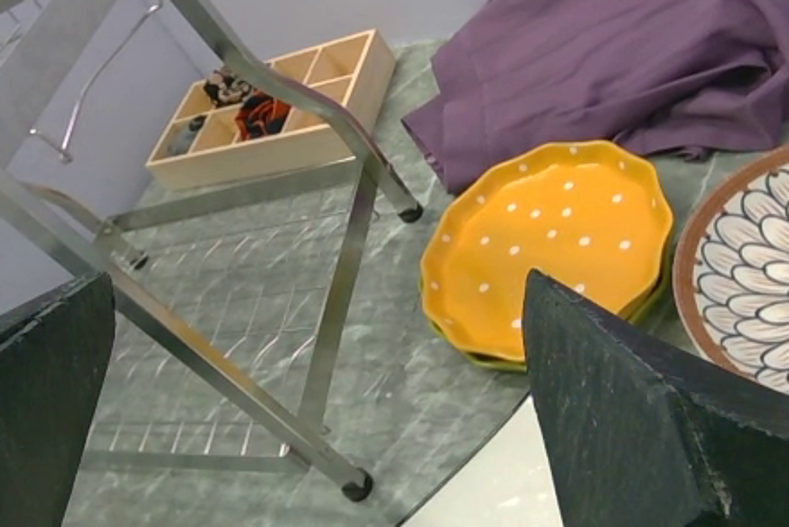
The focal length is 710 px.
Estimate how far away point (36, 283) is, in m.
0.916
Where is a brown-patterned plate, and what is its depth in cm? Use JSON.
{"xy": [786, 272], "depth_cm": 43.6}
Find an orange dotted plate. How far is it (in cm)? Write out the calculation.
Position in the image: (579, 213)
Opposite edges: (422, 302), (661, 195)
Size in pixels = sqrt((661 - 422)^2 + (302 - 195)^2) = 262 px
Physical size ≈ 19.2 cm
Distance = focal length * physical size / size in pixels = 710 * 19.2 / 262 = 52.0 cm
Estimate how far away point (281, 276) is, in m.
0.722
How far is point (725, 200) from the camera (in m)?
0.464
